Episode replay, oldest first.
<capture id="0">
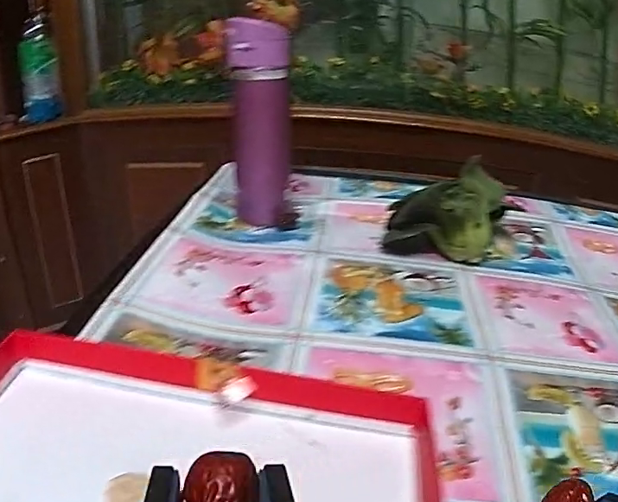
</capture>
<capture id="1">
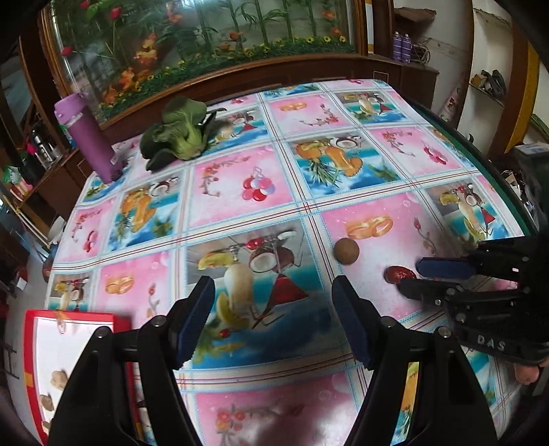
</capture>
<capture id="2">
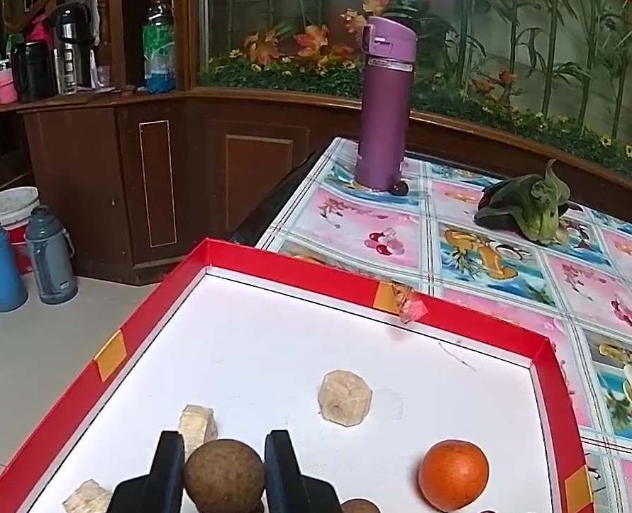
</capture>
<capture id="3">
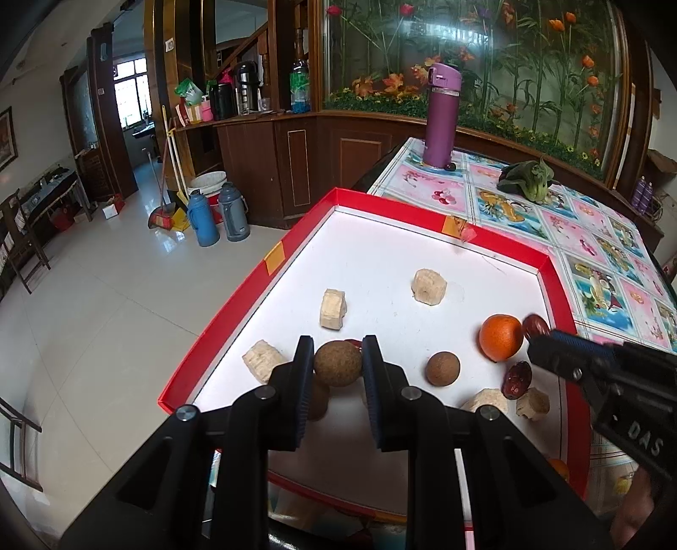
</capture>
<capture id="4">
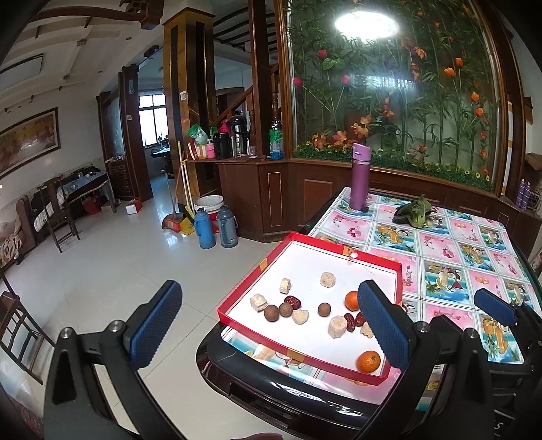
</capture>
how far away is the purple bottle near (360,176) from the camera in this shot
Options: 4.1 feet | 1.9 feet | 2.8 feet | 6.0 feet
1.9 feet
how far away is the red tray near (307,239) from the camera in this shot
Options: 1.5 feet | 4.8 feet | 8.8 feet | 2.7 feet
1.5 feet
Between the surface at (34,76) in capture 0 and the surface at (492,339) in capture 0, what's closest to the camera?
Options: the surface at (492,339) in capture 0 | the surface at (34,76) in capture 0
the surface at (492,339) in capture 0
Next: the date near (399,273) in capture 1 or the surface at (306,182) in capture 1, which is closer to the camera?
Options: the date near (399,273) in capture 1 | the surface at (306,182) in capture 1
the date near (399,273) in capture 1
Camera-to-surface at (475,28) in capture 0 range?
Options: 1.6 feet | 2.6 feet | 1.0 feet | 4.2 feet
4.2 feet
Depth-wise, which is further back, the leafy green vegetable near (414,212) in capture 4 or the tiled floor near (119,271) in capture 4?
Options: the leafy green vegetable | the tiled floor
the tiled floor
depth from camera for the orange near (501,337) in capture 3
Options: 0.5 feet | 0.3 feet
0.5 feet
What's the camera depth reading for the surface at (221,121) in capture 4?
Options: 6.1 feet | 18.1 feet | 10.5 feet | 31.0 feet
6.1 feet
